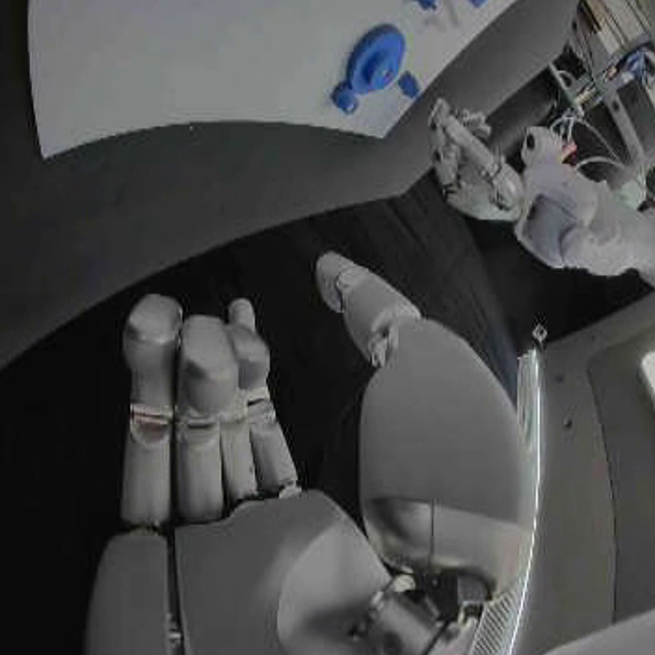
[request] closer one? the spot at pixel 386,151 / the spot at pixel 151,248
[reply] The spot at pixel 151,248, I think.
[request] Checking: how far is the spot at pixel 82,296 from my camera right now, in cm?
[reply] That's 17.5 cm.
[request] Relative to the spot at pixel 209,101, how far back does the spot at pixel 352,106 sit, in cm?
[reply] The gap is 6.8 cm.
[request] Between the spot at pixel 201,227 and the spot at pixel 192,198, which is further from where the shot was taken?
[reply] The spot at pixel 201,227 sits farther back.
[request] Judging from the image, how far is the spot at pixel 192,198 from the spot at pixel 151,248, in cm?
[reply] I'd say 6.3 cm.
